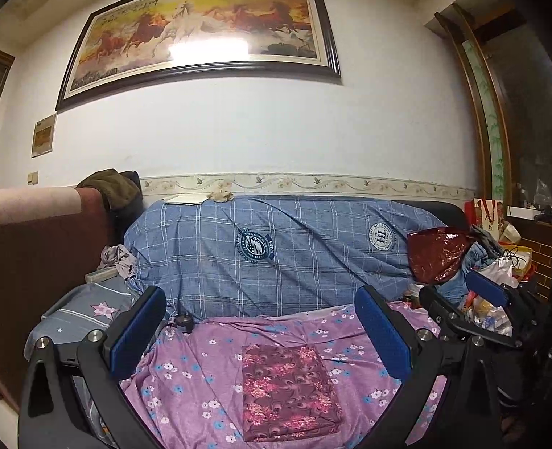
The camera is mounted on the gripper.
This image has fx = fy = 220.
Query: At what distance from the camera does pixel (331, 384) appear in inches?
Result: approximately 16.4 inches
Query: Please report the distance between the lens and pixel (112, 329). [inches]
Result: approximately 2.6 inches
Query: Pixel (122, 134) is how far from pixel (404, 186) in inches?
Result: approximately 66.7 inches
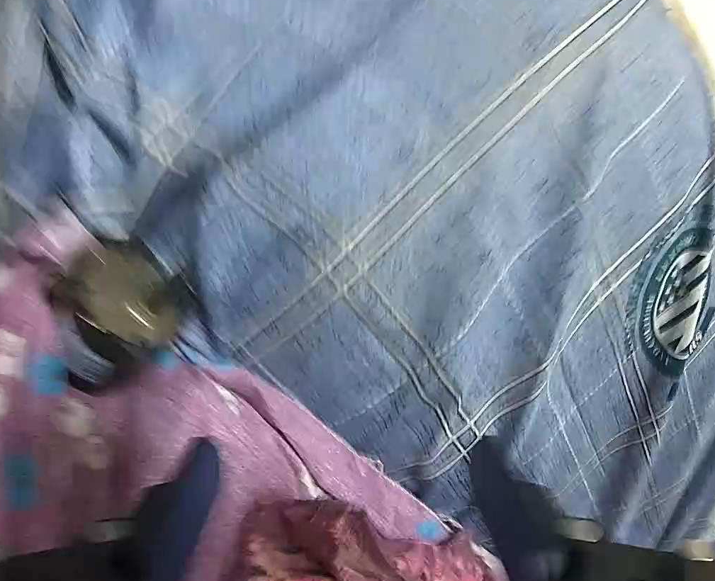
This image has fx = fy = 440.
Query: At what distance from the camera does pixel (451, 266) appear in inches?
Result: approximately 9.6 inches
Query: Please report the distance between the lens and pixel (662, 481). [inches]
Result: approximately 14.7 inches
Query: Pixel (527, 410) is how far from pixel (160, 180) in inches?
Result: approximately 10.9 inches
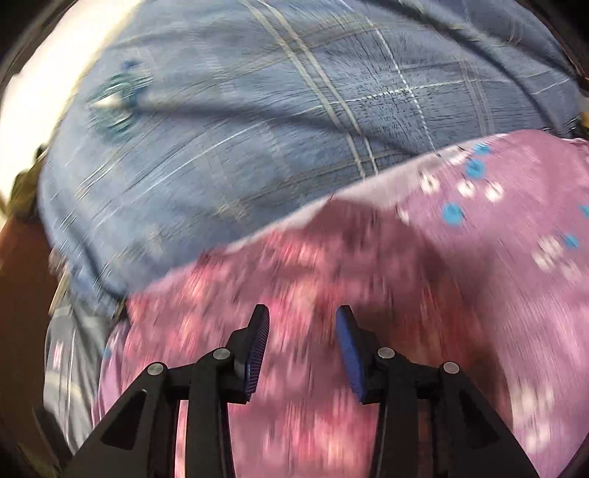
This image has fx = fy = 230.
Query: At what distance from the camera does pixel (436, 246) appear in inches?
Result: approximately 6.6 inches
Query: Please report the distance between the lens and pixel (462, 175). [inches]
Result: approximately 6.4 inches
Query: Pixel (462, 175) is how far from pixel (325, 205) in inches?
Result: approximately 5.6 inches
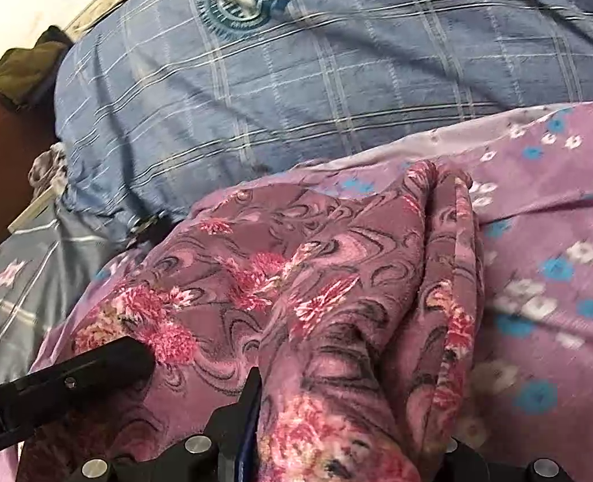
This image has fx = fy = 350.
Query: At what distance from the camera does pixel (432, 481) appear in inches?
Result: approximately 2.5 inches
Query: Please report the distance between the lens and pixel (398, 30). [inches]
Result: approximately 14.3 inches
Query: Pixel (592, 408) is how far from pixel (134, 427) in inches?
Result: approximately 8.9 inches
